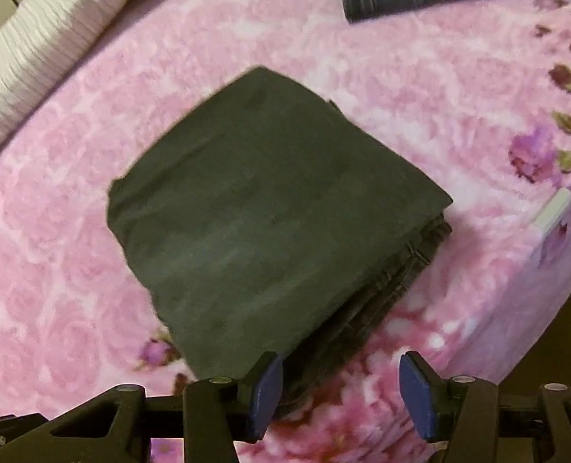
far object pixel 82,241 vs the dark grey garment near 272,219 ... pixel 82,241
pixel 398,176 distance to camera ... 302 millimetres
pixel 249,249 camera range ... 323 millimetres
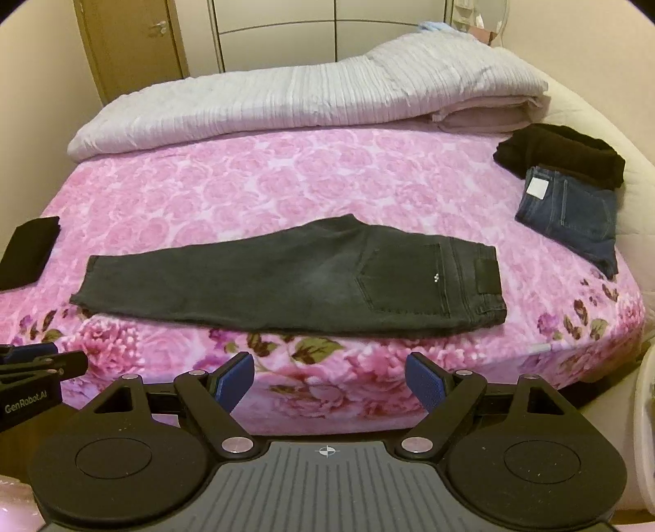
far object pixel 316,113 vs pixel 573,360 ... pixel 316,113
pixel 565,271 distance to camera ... 576 millimetres
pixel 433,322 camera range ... 480 millimetres
